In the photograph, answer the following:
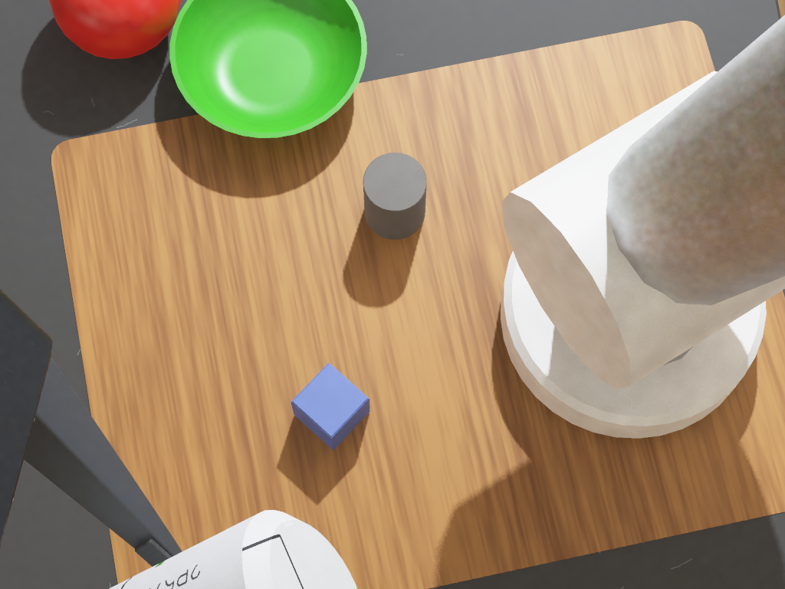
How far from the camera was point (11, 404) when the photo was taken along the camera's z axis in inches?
18.35

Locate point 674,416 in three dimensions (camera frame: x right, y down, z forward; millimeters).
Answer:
(144, 62, 814)

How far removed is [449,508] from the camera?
2.731ft

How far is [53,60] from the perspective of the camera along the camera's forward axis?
915mm

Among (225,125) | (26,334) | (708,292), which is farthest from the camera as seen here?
(225,125)

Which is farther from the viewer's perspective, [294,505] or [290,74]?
[290,74]

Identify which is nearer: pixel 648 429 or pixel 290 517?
pixel 290 517

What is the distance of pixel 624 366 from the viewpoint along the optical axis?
70.8cm

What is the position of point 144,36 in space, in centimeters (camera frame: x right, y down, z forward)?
(-13.6, -14.2, 87.5)

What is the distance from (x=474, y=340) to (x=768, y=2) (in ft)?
0.882

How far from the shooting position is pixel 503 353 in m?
0.859

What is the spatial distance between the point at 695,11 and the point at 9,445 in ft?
1.923

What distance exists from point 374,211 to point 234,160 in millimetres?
96

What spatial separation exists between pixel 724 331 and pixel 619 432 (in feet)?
0.249

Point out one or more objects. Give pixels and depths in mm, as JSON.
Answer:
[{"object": "cube", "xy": [330, 406], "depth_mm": 820}]

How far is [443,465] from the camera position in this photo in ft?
2.755

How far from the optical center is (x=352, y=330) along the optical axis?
86.3 centimetres

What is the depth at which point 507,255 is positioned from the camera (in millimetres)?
877
